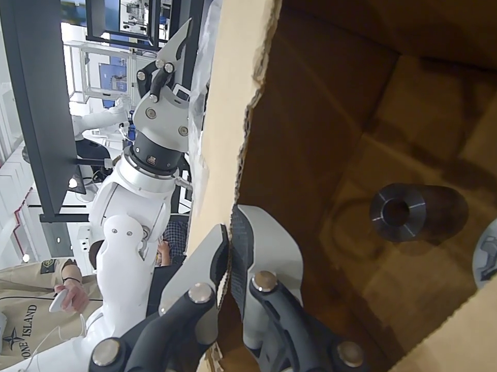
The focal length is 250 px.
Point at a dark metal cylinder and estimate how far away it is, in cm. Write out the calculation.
Pixel: (414, 210)
Edge pixels: (369, 211), (468, 217)
Apparent span = sqrt((468 - 369)**2 + (217 - 211)**2) = 99 px
True span ~ 6.3 cm
Distance = focal length * true span / apparent span = 250 * 6.3 / 99 = 15.9 cm
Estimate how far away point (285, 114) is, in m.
0.201
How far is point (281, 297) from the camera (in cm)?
7.7
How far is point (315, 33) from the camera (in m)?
0.175
